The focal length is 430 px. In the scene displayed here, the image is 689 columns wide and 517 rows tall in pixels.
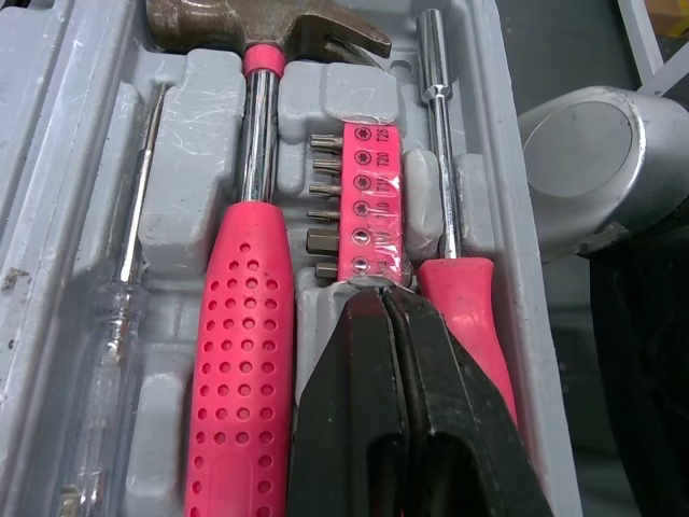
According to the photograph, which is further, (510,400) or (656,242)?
(656,242)

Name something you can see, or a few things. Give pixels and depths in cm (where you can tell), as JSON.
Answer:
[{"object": "hammer", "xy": [242, 357], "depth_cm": 9.0}, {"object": "pink-handled driver", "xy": [465, 296], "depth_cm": 10.2}, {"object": "pink bit holder", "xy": [365, 194], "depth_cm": 10.9}, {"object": "clear screwdriver", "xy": [109, 357]}]

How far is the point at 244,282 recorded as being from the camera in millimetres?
95

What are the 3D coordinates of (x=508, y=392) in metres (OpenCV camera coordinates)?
(0.037, 0.030, 0.094)

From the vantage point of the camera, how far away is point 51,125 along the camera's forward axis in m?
0.10

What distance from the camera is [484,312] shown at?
102mm

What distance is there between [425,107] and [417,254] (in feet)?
0.17

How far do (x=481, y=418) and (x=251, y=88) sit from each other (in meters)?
0.10

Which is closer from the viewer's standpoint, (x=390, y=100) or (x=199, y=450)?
(x=199, y=450)

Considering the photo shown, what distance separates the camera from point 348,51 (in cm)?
13.4

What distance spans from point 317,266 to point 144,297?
4.1 centimetres

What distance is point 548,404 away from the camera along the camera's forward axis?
9.6 cm

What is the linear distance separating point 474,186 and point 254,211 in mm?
62

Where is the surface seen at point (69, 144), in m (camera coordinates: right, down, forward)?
(-0.065, -0.027, 0.099)

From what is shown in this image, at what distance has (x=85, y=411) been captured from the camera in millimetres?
87

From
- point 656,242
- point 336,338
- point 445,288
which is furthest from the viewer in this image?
point 656,242

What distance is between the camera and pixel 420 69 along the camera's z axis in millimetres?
136

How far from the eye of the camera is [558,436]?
0.09 m
